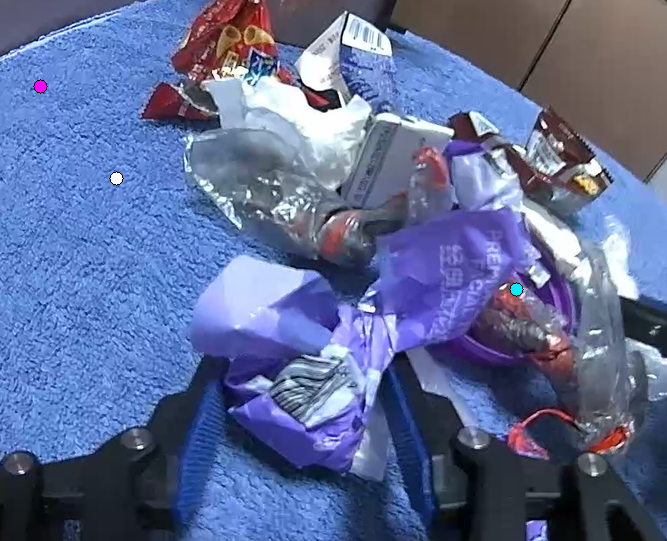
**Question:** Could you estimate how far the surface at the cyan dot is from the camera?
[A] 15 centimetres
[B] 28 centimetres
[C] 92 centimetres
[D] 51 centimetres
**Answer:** [A] 15 centimetres

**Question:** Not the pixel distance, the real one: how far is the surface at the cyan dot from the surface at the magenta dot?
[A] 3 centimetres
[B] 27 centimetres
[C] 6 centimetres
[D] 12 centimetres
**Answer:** [B] 27 centimetres

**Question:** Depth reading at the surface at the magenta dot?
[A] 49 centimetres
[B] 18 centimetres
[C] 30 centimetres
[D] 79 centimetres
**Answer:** [B] 18 centimetres

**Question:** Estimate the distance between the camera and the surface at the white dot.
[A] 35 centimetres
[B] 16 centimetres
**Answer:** [B] 16 centimetres

